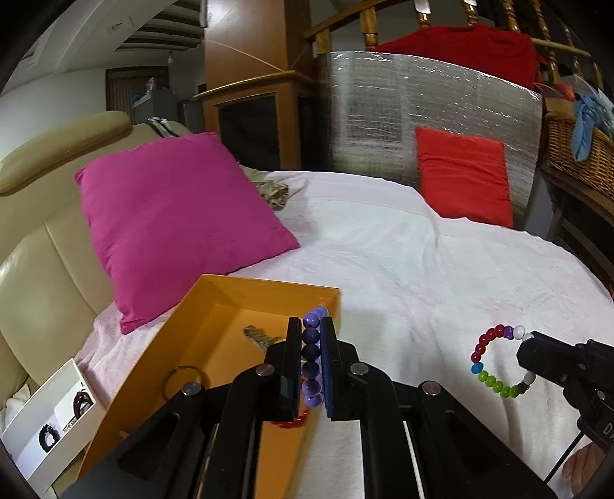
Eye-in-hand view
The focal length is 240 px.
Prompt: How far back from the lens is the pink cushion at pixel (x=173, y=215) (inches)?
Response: The camera is 13.3 inches from the pink cushion at pixel (x=173, y=215).

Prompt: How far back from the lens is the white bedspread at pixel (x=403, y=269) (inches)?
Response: The camera is 15.8 inches from the white bedspread at pixel (x=403, y=269).

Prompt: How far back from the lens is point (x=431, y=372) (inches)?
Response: The camera is 9.0 inches from point (x=431, y=372).

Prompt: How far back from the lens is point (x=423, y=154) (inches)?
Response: The camera is 29.8 inches from point (x=423, y=154).

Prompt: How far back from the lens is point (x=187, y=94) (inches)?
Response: The camera is 149.1 inches from point (x=187, y=94).

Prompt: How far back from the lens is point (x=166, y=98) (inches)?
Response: The camera is 113.4 inches from point (x=166, y=98).

